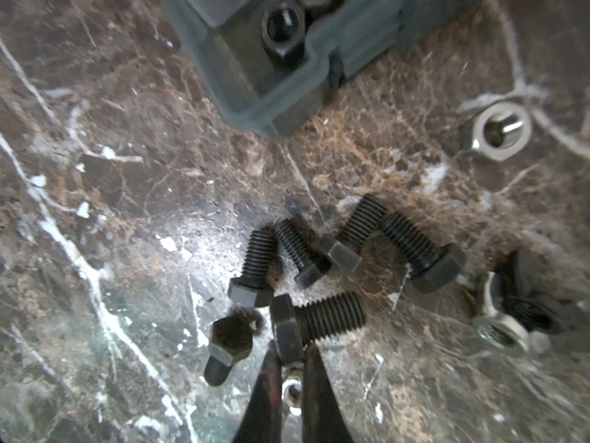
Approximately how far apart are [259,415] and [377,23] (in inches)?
4.29

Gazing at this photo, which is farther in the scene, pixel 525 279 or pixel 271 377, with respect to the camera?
pixel 525 279

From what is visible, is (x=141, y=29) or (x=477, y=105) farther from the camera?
(x=141, y=29)

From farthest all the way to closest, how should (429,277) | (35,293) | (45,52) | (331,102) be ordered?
1. (35,293)
2. (45,52)
3. (331,102)
4. (429,277)

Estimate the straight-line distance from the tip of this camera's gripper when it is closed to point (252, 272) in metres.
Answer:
0.045

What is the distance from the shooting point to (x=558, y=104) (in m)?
0.108

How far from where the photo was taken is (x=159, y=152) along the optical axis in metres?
0.144

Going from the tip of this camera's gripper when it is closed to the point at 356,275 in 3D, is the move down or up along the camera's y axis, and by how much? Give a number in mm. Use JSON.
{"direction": "up", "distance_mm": 24}

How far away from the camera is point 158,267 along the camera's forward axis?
15.1 centimetres

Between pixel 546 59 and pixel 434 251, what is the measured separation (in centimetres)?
9.0

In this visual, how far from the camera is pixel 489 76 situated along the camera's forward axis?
0.111 meters

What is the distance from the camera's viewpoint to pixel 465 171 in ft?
0.381

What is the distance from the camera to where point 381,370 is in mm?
132

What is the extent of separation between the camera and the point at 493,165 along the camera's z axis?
114 mm

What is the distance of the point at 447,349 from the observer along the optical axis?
0.411 ft

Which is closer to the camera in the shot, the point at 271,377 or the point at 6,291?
the point at 271,377

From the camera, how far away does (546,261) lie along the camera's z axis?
0.114 metres

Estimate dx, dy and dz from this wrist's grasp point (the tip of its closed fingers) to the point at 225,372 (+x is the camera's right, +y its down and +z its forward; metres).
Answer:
(-0.037, 0.027, 0.041)

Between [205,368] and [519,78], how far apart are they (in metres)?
0.202

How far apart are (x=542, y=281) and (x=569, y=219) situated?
0.091 feet

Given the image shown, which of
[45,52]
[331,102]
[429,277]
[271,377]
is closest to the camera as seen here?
[271,377]

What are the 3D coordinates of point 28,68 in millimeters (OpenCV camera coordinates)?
(-170, -91, 154)

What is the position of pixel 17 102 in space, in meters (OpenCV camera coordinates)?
(-0.181, -0.072, 0.158)

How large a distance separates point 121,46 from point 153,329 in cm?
15.9

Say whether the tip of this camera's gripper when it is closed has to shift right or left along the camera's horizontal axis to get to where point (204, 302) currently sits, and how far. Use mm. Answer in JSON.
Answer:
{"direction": "left", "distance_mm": 54}

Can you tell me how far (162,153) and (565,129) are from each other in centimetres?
19.7

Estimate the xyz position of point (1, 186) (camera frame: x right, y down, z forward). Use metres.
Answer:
(-0.202, -0.023, 0.167)
